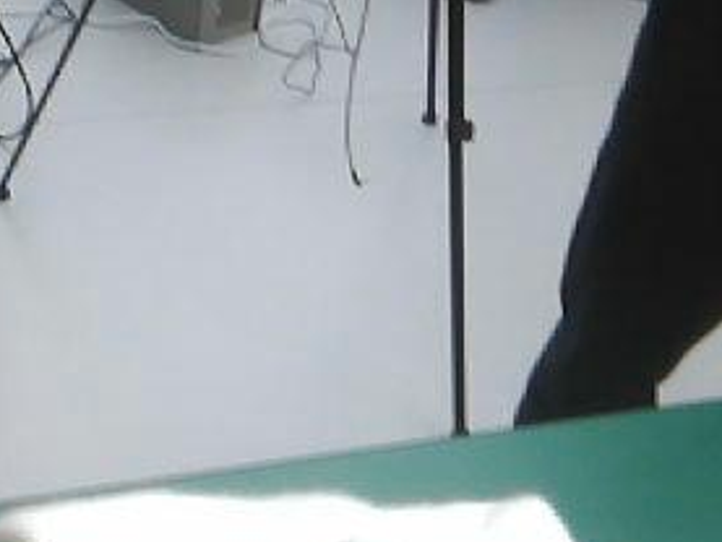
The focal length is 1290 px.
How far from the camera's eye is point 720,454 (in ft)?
2.46

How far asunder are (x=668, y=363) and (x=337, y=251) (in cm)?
94.4

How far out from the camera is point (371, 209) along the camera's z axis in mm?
2296

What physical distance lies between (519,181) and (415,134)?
242 millimetres

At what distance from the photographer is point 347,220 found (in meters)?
2.26

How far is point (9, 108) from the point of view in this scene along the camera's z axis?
237.6cm

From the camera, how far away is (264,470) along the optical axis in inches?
28.02

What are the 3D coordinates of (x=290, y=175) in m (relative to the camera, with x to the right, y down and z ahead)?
(-0.128, -0.173, 2.338)

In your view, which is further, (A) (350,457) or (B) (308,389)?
(B) (308,389)

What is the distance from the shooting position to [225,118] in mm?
2459

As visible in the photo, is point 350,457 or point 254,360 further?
point 254,360

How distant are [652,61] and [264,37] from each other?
1.71 metres

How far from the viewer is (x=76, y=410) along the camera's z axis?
180.0cm

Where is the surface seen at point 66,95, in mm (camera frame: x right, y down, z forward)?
(-565, -340, 2442)

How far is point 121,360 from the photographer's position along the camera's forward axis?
6.222 ft

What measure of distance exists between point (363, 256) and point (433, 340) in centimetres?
22.4

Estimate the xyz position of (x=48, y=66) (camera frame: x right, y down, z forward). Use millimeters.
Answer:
(-600, -395, 2440)

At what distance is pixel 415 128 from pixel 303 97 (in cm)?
23.0

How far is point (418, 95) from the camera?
2.61 meters

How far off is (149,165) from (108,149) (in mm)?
88

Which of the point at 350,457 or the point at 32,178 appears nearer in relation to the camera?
the point at 350,457
